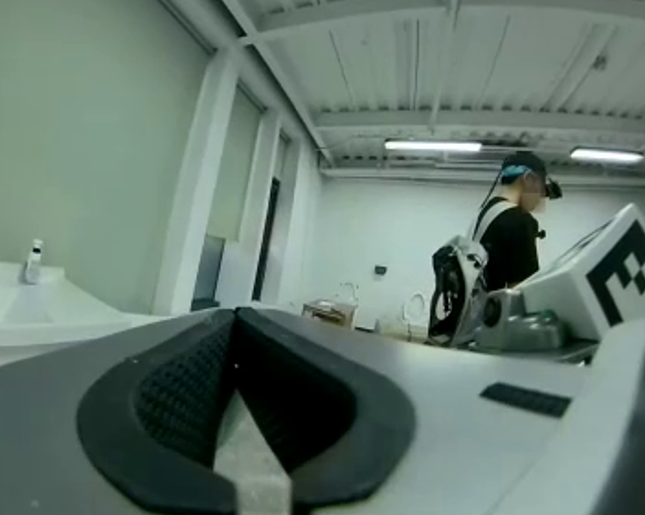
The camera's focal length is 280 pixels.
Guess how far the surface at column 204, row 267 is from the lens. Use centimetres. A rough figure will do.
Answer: 230 centimetres
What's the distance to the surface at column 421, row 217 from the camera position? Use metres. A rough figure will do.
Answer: 4.30 metres
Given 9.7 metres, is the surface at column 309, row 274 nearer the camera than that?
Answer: yes
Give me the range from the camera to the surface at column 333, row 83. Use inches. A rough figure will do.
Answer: 99 inches
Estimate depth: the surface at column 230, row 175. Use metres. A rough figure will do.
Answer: 2.16 metres
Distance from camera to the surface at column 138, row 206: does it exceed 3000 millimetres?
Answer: no
